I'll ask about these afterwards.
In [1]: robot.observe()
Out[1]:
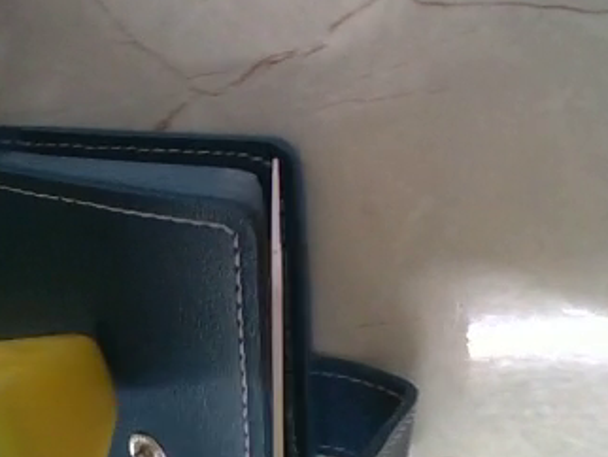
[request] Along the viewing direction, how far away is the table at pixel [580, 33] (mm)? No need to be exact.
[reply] 103
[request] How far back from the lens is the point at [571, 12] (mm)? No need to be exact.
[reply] 102
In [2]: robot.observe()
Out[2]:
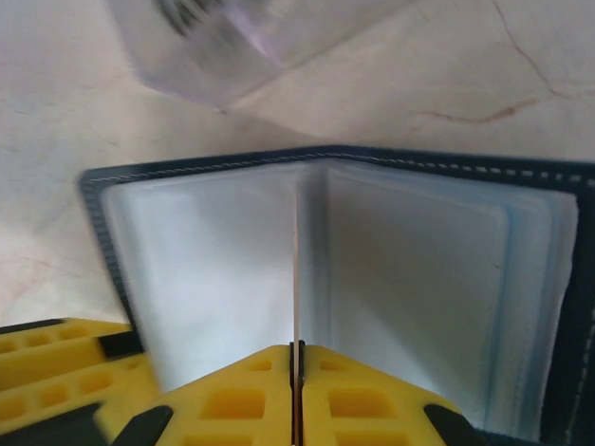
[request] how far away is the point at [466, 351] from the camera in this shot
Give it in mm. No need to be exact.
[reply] 112
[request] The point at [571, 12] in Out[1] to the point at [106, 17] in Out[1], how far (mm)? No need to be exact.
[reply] 75
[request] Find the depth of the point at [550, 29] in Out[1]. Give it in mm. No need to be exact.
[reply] 104
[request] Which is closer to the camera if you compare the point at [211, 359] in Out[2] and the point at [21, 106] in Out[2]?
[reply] point at [211, 359] in Out[2]
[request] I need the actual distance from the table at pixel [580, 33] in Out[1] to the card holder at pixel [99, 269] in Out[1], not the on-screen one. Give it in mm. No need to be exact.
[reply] 83
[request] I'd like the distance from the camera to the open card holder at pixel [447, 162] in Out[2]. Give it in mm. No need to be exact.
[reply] 104
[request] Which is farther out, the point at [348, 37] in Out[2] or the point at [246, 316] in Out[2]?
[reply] point at [246, 316] in Out[2]
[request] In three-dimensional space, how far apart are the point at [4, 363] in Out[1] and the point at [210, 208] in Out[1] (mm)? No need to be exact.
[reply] 37
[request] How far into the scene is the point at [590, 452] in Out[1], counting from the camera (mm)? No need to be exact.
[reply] 125
